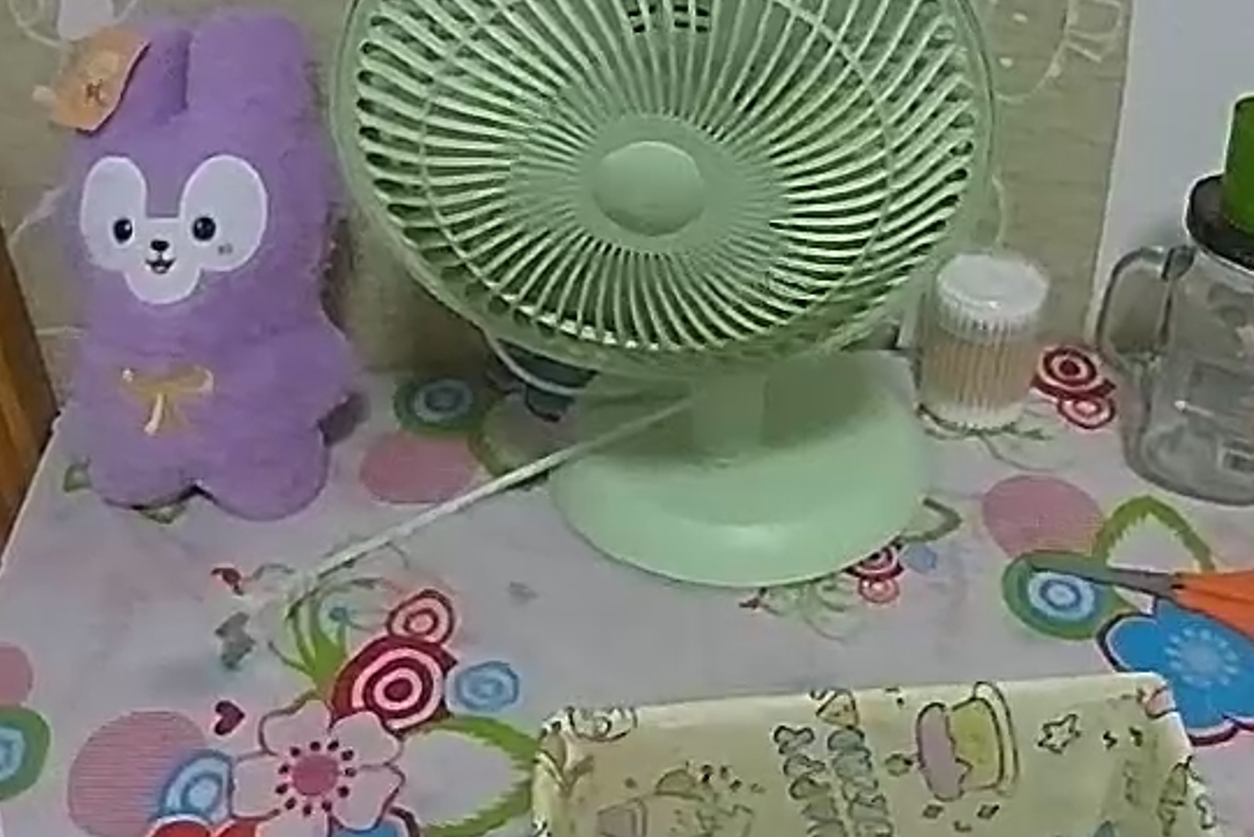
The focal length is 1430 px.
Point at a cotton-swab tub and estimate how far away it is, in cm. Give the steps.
Location: (983, 344)
Endpoints: (970, 431), (989, 254)
Size in the image = sqrt((989 - 970)^2 + (431 - 254)^2) = 178 px
Real size: about 8.8 cm
Depth = focal length * real size / size in the image = 1430 * 8.8 / 178 = 70.7 cm
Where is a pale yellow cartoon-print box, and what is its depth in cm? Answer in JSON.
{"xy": [875, 773], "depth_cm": 44.5}
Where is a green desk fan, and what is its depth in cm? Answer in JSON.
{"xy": [677, 193], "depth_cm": 43.2}
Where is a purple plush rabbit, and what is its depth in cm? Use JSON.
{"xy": [202, 286], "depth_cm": 57.0}
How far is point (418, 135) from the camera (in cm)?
43.1
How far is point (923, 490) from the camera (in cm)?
65.0
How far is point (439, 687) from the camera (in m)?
0.56
